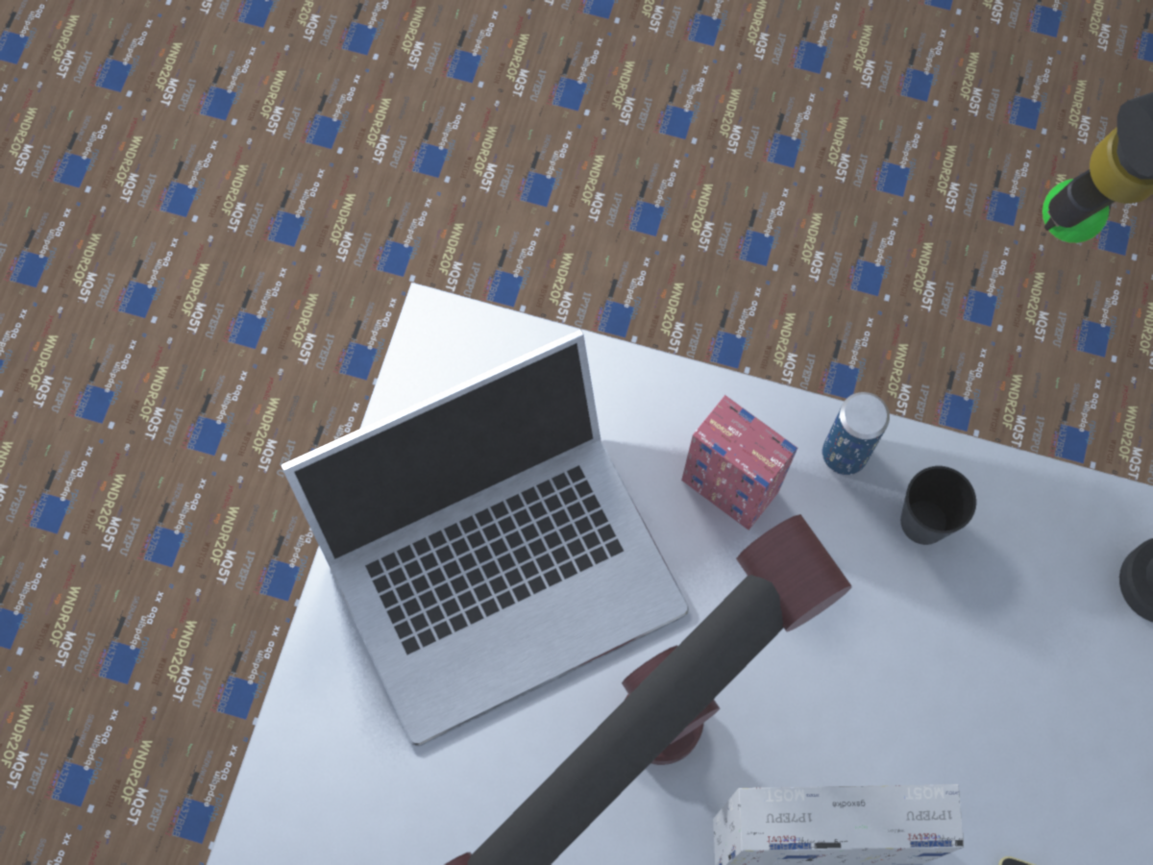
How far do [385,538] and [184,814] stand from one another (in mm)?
790

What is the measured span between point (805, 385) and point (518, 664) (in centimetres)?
98.8

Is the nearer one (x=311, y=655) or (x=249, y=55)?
(x=311, y=655)

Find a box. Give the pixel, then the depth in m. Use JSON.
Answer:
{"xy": [839, 826], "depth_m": 1.533}

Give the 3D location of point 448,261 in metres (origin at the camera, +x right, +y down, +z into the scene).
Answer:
(-0.206, -0.274, 2.715)

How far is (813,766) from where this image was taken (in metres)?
1.804

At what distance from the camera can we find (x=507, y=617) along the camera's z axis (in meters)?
1.839

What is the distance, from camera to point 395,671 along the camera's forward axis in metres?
1.818

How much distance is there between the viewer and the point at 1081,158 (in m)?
2.794

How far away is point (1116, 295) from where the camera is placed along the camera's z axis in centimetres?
271.4

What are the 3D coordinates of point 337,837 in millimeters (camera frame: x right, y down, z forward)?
(-250, 425, 1772)

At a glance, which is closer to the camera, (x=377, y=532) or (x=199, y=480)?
(x=377, y=532)

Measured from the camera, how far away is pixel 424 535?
6.129 ft

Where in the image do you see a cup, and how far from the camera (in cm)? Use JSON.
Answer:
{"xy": [937, 505], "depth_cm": 189.6}

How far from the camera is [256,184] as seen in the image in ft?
9.040

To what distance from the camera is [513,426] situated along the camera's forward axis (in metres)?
1.807

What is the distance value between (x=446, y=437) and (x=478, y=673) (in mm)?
261

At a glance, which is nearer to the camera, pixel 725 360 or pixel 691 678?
pixel 691 678

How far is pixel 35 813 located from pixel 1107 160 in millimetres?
1722
